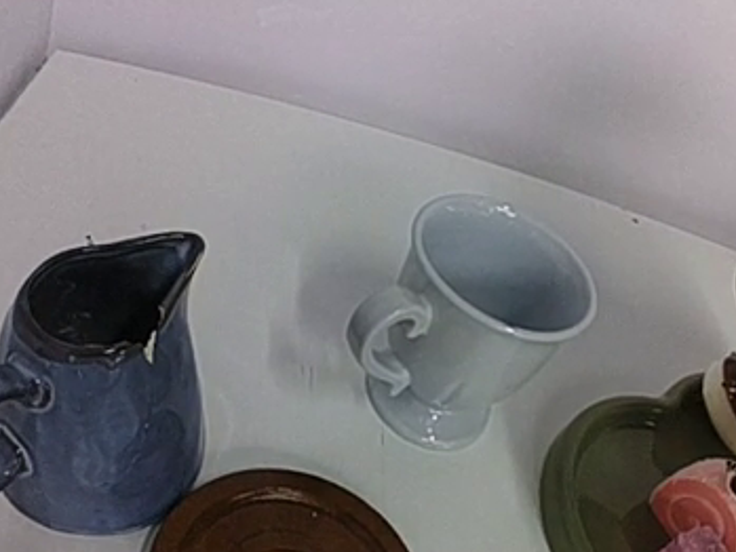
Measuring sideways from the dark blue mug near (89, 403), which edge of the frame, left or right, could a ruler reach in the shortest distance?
left
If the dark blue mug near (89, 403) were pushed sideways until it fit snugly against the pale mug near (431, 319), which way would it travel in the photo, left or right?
right
